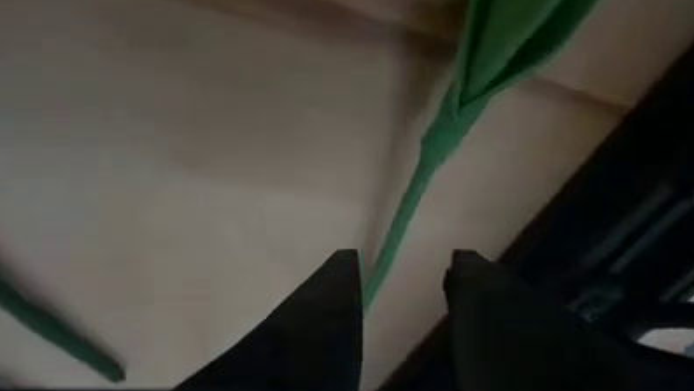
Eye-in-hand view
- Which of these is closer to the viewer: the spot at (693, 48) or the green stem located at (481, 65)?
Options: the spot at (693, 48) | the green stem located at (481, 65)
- the green stem located at (481, 65)
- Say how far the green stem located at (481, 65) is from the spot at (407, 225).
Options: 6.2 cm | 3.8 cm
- 6.2 cm
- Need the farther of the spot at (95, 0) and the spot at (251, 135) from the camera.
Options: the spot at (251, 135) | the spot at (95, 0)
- the spot at (251, 135)
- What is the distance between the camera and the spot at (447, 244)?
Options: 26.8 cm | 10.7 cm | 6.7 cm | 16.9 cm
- 16.9 cm
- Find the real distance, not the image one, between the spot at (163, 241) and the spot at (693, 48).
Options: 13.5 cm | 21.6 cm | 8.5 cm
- 13.5 cm
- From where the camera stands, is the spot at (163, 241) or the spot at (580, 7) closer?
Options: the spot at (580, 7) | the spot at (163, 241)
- the spot at (580, 7)
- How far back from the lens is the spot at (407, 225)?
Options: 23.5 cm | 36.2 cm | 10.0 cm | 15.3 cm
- 15.3 cm
